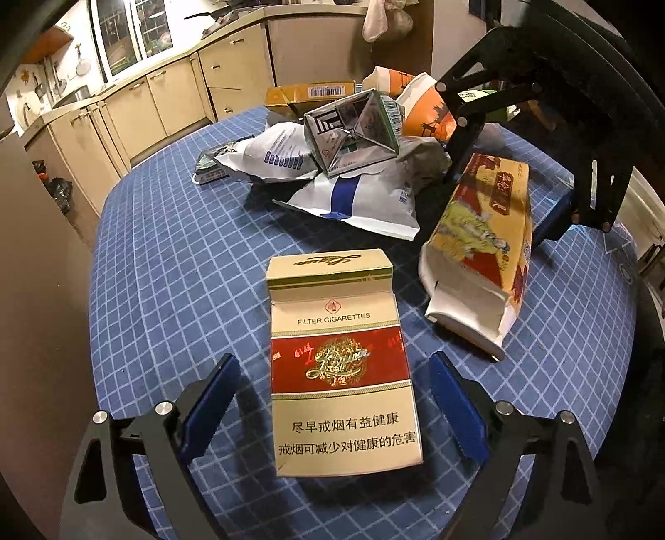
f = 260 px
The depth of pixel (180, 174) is 24.0 cm.
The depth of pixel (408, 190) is 13.3 cm.
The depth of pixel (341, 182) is 14.2 cm.
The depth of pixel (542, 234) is 13.8 cm.
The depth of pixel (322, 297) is 12.2 cm.
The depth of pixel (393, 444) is 8.3 cm.
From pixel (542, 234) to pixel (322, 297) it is 16.5 cm.
